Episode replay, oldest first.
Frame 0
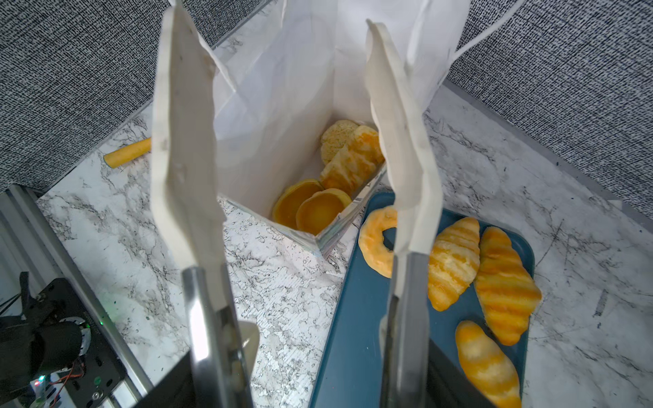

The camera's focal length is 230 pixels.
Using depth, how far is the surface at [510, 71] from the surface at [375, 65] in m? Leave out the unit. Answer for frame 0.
0.460
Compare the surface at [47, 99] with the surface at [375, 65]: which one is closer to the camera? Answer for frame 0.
surface at [375, 65]
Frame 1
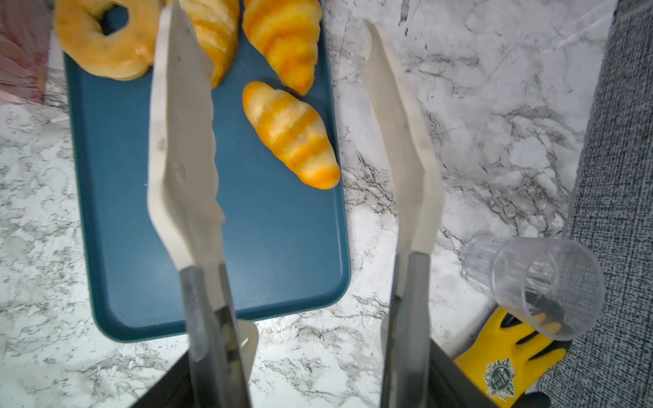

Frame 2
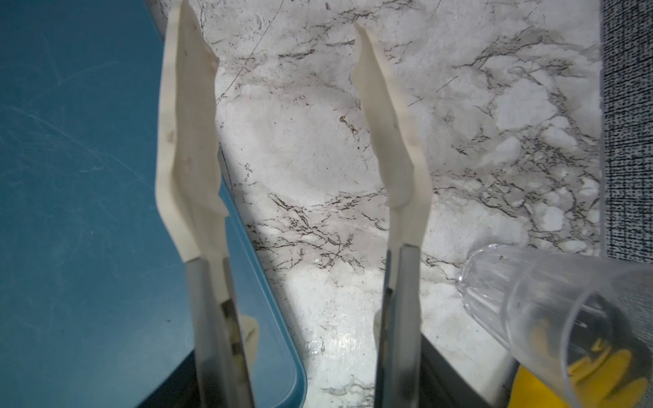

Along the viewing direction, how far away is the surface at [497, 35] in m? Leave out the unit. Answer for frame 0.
0.378
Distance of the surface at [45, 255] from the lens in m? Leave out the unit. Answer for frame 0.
0.400
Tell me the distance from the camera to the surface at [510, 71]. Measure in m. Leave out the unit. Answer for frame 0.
0.397
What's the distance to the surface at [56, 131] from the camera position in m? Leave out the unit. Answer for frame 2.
0.172
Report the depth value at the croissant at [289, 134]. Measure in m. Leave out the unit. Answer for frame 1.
0.225
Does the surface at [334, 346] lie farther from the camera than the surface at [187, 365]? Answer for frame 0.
yes
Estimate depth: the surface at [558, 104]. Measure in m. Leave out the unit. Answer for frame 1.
0.305
